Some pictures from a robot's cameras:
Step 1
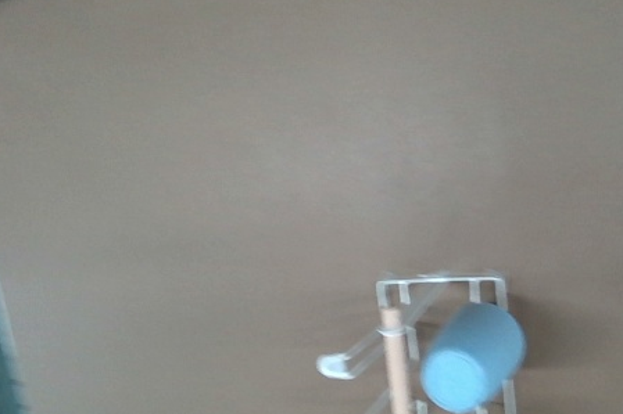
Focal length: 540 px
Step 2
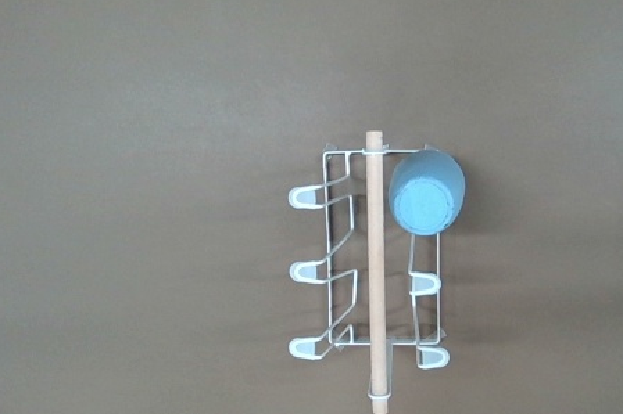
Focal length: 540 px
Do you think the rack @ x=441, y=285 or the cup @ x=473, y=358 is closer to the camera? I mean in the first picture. The cup
